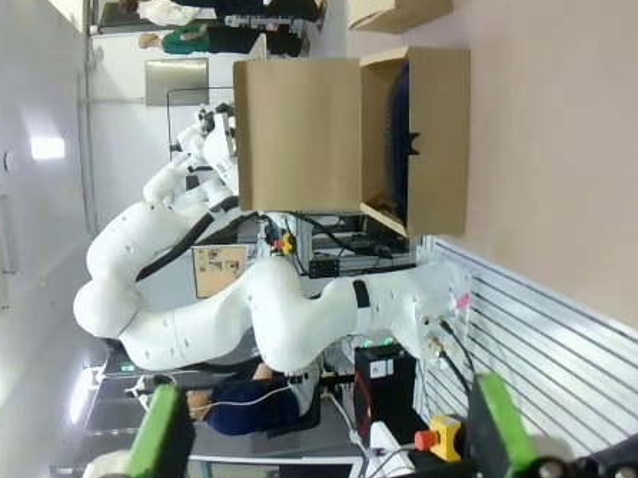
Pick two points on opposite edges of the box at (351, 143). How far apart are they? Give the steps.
True size ≈ 24.9 cm
Endpoints: (351, 59), (351, 209)
Apparent size = 209 − 59 = 150 px
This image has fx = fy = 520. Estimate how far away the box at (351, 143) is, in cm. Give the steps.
Distance from the camera = focal length × true size ÷ apparent size = 520 × 24.9 ÷ 150 = 86.3 cm
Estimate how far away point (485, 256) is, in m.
0.61
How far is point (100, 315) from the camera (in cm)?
92.9
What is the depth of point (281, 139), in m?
0.84
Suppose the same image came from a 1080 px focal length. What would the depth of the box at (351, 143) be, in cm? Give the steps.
Distance from the camera = focal length × true size ÷ apparent size = 1080 × 24.9 ÷ 150 = 179.3 cm
